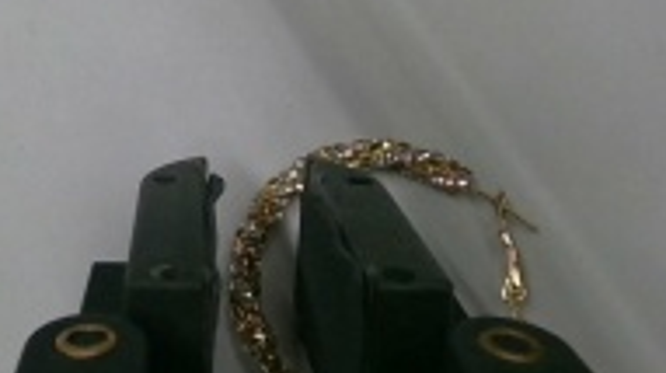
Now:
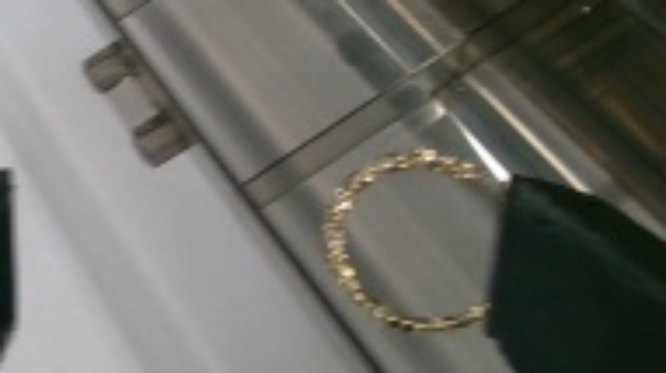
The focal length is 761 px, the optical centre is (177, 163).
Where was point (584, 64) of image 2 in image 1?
out of view
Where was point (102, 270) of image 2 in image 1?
out of view
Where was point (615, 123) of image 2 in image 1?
out of view
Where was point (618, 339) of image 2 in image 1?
on the gripper
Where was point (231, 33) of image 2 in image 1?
out of view
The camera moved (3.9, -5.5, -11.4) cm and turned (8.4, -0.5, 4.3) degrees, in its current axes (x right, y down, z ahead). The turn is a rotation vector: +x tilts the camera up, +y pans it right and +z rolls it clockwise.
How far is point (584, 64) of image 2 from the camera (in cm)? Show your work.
Match in image 1: out of view, so can't triangulate
Depth ≈ 26.1 cm
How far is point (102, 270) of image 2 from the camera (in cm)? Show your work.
Match in image 1: out of view, so can't triangulate
Depth ≈ 25.3 cm
